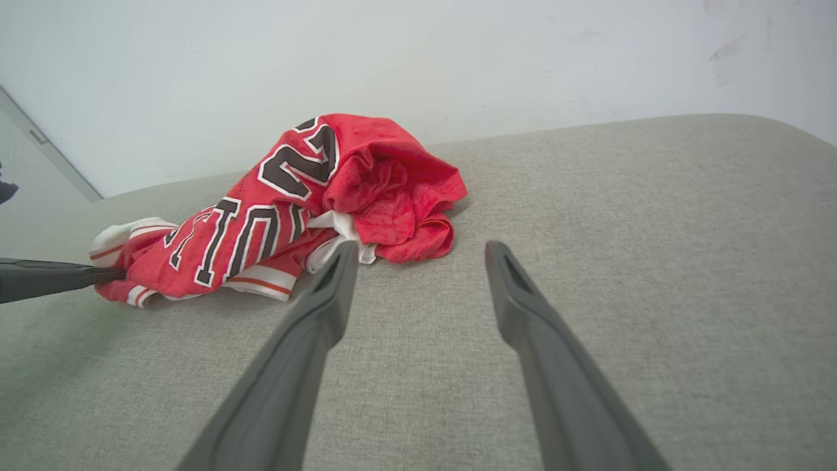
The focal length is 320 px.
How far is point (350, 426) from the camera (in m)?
0.168
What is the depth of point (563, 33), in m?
0.474
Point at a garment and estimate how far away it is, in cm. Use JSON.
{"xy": [261, 223], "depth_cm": 20.3}
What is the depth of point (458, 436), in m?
0.156
